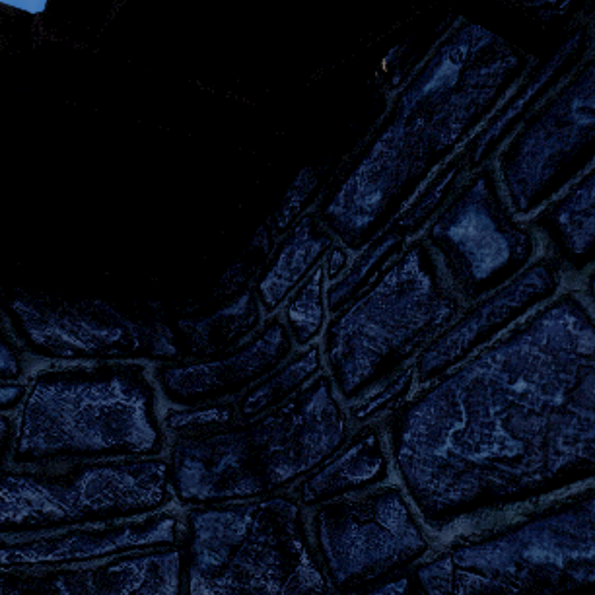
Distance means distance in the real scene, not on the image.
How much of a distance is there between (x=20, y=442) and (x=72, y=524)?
524 mm

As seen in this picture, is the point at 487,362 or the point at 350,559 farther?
the point at 350,559

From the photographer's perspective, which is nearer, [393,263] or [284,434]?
[393,263]

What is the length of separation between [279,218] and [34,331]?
1.69 meters

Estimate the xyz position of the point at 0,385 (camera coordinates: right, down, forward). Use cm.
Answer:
(-165, 50, 334)

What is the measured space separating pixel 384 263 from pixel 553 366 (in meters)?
1.08

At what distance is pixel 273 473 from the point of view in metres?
3.77

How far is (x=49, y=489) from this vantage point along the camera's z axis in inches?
123

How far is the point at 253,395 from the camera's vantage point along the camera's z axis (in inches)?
159

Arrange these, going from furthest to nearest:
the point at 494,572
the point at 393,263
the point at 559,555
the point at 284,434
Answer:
the point at 284,434, the point at 393,263, the point at 494,572, the point at 559,555

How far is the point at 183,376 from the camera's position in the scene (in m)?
4.11

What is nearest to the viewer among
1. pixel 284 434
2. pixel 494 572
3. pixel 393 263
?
pixel 494 572

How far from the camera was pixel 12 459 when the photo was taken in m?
3.12

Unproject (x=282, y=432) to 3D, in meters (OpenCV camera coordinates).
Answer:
(-0.10, 0.86, 3.83)

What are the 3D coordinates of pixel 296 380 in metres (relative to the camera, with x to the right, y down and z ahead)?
(-0.02, 0.53, 3.81)

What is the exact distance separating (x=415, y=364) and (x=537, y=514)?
89 cm

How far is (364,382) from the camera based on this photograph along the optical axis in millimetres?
3359

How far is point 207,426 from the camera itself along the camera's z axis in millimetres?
3926

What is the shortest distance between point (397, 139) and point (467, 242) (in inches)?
29.5

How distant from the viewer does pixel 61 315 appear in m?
3.86

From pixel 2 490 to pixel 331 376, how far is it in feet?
6.06

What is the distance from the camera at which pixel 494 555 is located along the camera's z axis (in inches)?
104
